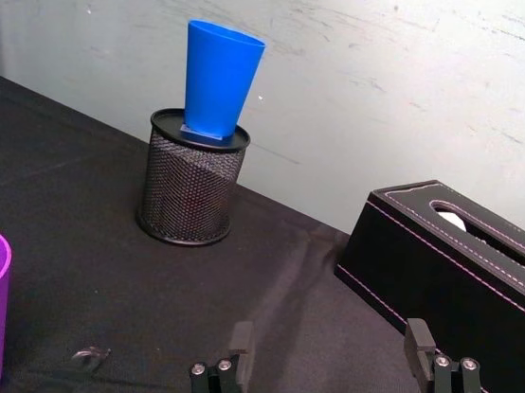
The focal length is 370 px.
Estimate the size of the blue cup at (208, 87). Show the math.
Actual span ~ 9.6 cm
Edges: (194, 131), (229, 28)
Span in pixels = sqrt((229 - 194)**2 + (131 - 28)**2) = 109 px
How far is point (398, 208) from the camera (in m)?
0.310
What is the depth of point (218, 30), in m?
0.319
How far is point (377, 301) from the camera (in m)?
0.337
